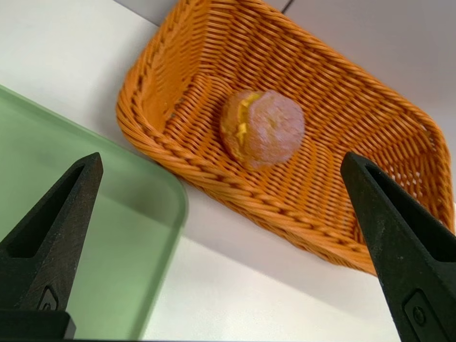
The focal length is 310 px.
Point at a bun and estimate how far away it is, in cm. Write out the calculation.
Position in the image: (263, 128)
Edge pixels: (220, 130), (305, 130)
Size in the image = 305 - 220 = 85 px
True size ~ 7.3 cm
Depth = focal length * true size / size in the image = 310 * 7.3 / 85 = 26.6 cm
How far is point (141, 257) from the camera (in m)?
0.245
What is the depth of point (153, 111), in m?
0.244
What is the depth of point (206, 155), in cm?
29.2
